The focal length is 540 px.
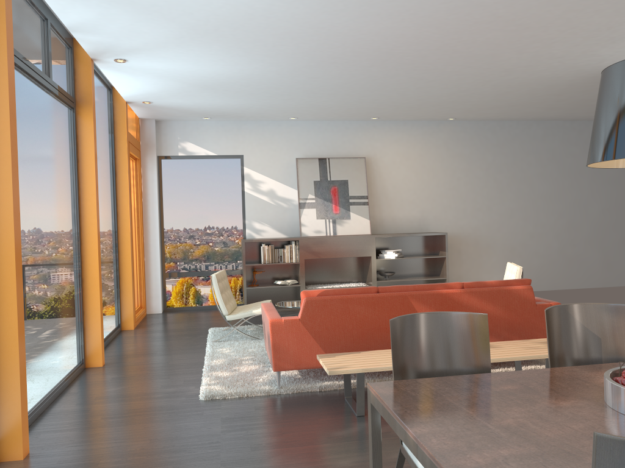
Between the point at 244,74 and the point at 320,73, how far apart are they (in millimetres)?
886

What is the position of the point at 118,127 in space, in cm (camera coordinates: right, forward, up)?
(-266, 740, 139)

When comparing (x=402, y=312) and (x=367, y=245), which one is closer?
(x=402, y=312)

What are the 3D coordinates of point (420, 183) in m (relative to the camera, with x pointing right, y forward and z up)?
(1.92, 9.62, 0.81)

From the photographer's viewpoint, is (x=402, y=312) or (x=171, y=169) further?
(x=171, y=169)

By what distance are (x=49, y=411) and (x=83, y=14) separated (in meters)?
3.17

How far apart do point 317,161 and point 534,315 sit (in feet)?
16.9

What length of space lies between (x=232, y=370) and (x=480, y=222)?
20.4ft

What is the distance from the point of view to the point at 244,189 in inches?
361

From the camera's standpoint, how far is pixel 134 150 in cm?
807

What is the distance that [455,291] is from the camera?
4595 millimetres

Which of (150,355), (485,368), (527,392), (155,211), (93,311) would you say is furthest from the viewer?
(155,211)

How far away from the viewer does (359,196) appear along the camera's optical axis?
362 inches

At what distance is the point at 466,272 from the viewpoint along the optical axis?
32.1 ft

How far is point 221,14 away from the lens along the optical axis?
4456 millimetres

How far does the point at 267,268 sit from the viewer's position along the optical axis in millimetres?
9039

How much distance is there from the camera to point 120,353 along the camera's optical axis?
607 centimetres

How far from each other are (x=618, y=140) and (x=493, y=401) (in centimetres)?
105

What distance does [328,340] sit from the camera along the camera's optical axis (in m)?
4.49

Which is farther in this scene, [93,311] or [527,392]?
[93,311]

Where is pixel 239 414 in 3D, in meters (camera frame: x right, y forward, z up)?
(-0.54, 4.04, -1.38)

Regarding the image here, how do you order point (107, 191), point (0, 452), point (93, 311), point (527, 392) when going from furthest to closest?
1. point (107, 191)
2. point (93, 311)
3. point (0, 452)
4. point (527, 392)

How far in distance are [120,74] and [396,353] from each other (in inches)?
197
